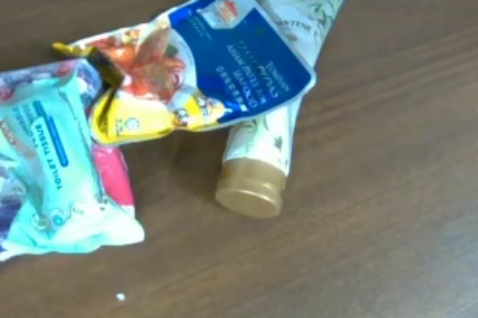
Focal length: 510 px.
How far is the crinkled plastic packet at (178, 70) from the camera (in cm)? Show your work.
True size ≈ 14.7 cm
Edge pixels: (94, 106), (276, 30)
Size in the image = √((276 - 94)² + (106 - 30)²) = 197 px
Distance = focal length × true size / size in the image = 510 × 14.7 / 197 = 38.1 cm
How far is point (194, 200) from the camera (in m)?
0.388
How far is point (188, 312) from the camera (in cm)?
36.7
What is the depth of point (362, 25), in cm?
43.7
